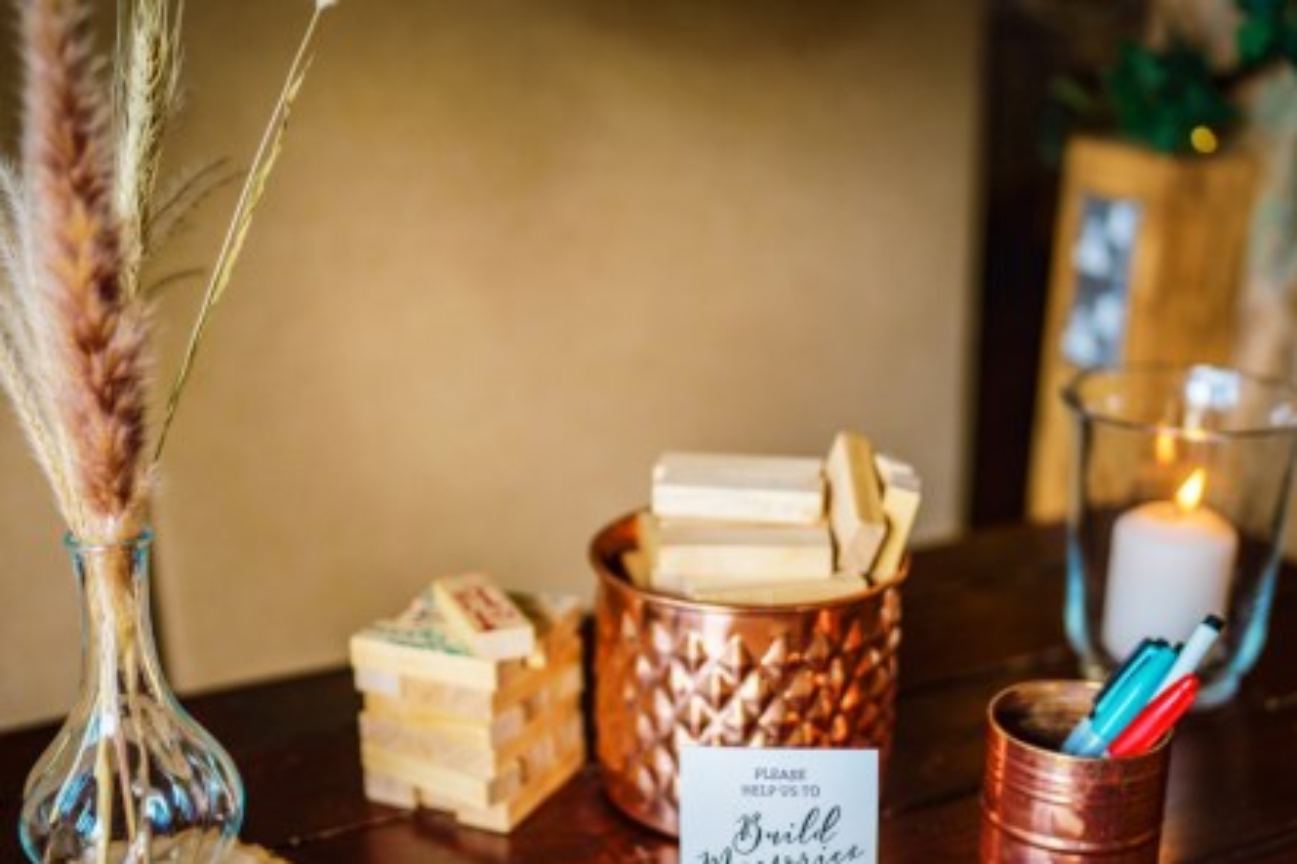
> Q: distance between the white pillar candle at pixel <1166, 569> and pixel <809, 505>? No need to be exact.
about 0.21 metres
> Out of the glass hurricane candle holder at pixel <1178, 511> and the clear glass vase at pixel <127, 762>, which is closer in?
the clear glass vase
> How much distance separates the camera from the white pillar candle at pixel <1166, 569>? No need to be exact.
about 1.15 metres
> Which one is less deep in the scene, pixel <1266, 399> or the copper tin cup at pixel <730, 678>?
the copper tin cup at pixel <730, 678>
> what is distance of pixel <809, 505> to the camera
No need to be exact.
about 1.04 metres
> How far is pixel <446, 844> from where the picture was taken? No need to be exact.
about 1.06 metres
